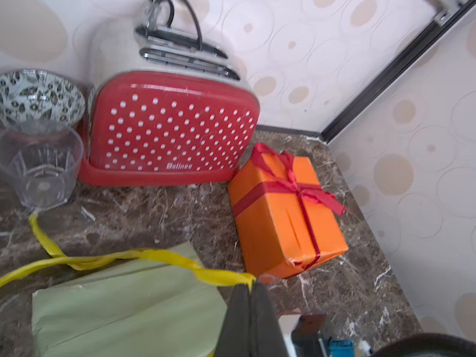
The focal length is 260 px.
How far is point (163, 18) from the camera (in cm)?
41.5
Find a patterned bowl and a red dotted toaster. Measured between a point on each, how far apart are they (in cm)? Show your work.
Patterned bowl: pixel (22, 95), depth ≈ 39.1 cm
Red dotted toaster: pixel (166, 130), depth ≈ 36.1 cm
Gap across the image ≈ 23.7 cm
Depth gap = 39.1 - 36.1 = 3.0 cm
Straight-line distance = sqrt(gap across the image^2 + depth gap^2) = sqrt(23.7^2 + 3.0^2) = 23.9 cm
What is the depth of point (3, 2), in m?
0.345
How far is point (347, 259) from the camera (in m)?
0.564
